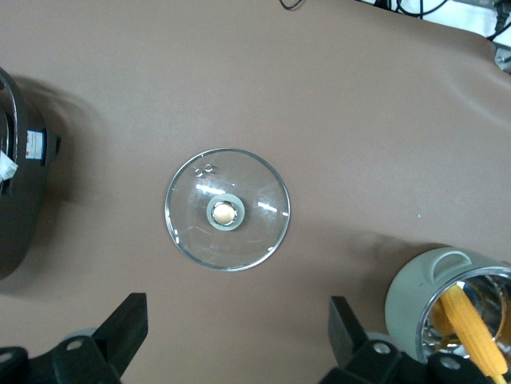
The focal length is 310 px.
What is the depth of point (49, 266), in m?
0.61
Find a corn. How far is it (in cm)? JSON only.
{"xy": [473, 328], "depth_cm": 52.7}
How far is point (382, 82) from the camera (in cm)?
59.8
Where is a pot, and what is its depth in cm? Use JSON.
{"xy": [415, 297], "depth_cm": 52.2}
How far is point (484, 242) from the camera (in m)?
0.62
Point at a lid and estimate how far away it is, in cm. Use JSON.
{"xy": [227, 210], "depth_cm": 55.1}
